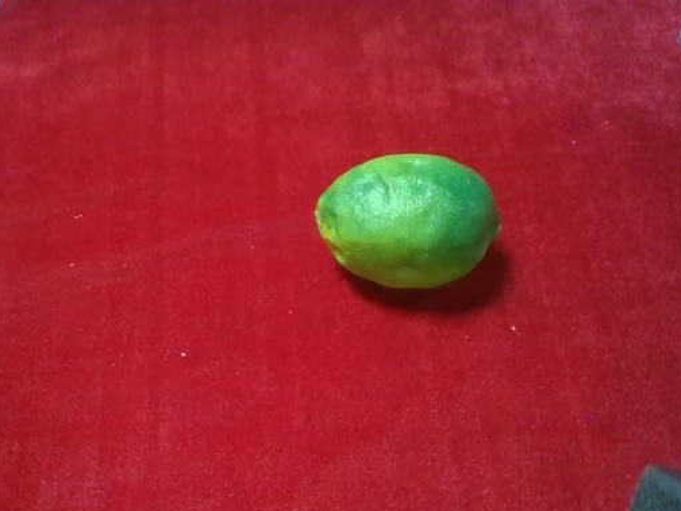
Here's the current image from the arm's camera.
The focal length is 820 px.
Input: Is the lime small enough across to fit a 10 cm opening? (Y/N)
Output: Y
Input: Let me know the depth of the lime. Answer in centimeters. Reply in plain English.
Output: The lime has a depth from the camera of 35.7 cm.
